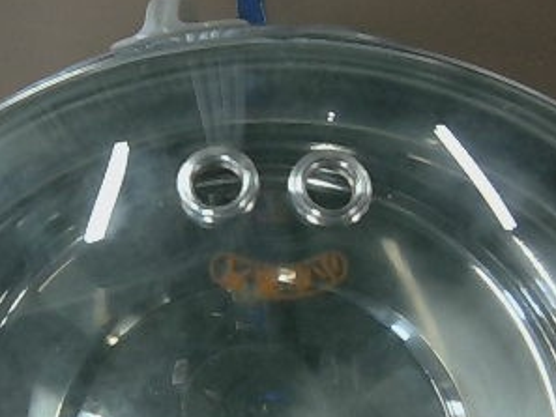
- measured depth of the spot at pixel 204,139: 203 millimeters
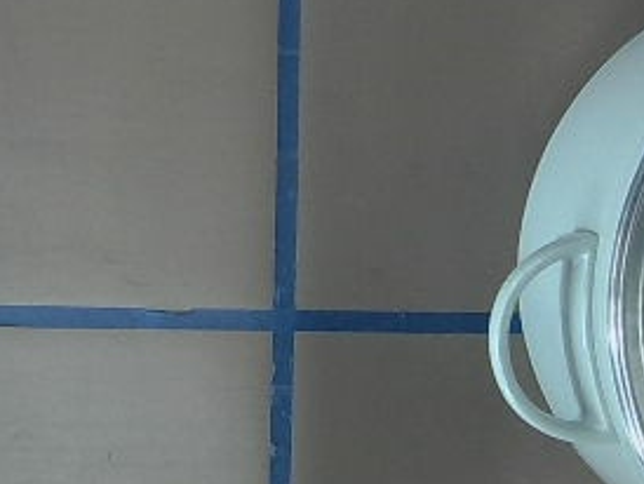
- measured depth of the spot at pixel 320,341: 495 millimeters
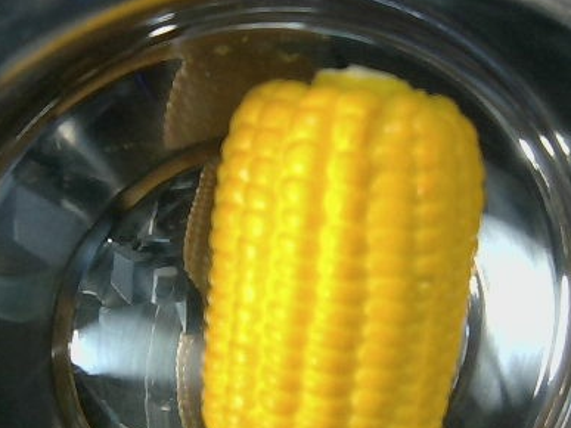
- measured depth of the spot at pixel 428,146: 119 millimeters
